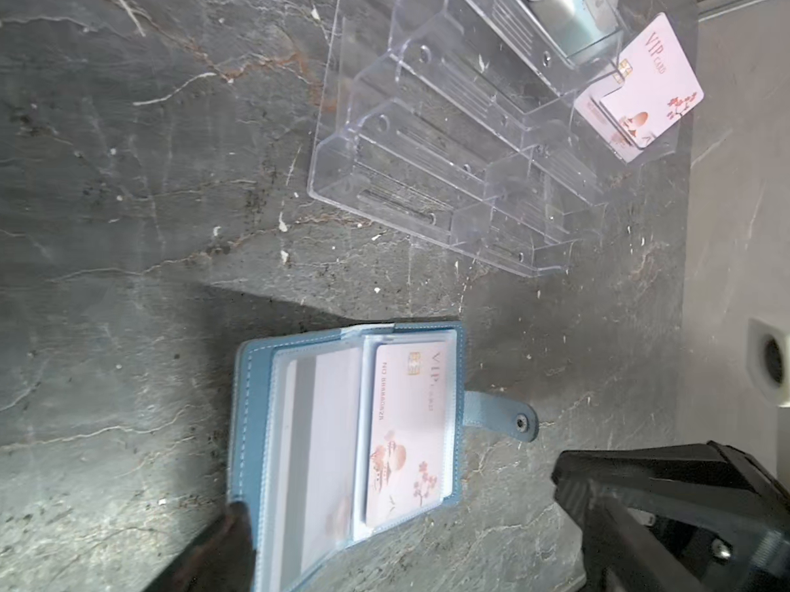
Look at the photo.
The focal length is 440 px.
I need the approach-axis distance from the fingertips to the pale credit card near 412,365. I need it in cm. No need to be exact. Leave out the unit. 13
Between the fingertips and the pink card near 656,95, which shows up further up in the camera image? the pink card near 656,95
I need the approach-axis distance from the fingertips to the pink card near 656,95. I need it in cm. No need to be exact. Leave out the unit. 21
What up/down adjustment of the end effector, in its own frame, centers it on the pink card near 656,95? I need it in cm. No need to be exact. 6 up
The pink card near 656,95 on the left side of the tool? no
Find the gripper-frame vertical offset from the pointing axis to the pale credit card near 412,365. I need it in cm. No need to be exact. 6 down
